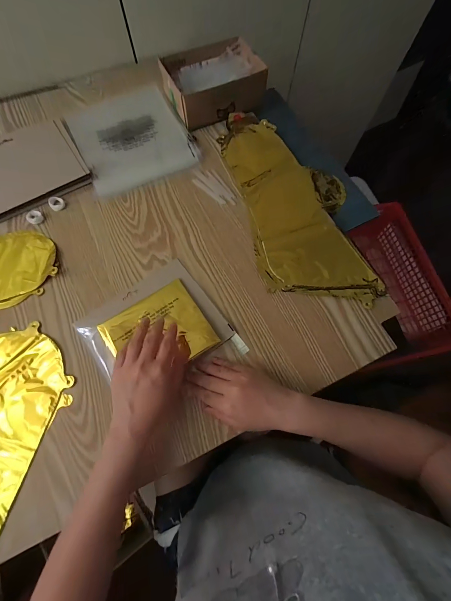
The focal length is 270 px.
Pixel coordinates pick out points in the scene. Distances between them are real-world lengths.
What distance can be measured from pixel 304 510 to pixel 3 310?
0.492m

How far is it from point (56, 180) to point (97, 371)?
0.376 m

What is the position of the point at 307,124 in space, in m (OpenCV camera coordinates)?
(0.174, -0.377, 0.580)

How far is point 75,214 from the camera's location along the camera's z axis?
0.492 meters

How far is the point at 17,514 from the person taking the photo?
34.0 cm

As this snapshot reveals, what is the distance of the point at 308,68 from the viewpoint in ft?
1.738

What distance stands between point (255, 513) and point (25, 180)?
2.117ft

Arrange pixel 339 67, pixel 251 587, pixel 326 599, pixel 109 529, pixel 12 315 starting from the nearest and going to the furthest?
pixel 326 599
pixel 251 587
pixel 109 529
pixel 12 315
pixel 339 67

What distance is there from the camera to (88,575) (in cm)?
26.1

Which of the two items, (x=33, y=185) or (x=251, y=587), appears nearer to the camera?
(x=251, y=587)

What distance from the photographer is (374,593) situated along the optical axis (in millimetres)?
175

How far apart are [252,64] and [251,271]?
436mm

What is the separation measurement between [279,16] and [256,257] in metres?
0.473

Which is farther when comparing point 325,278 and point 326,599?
point 325,278

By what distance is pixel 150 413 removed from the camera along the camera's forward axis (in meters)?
0.312

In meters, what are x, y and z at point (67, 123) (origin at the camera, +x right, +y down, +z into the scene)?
(-0.320, -0.358, 0.550)

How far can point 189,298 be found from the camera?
425 mm

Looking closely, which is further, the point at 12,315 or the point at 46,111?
the point at 46,111

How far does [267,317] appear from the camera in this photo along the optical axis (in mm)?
429

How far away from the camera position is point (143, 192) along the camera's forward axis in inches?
20.09

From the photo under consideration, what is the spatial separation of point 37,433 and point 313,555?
1.185 feet

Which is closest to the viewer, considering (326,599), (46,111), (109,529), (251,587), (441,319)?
(326,599)

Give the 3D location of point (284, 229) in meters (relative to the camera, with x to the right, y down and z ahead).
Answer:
(0.105, -0.127, 0.484)
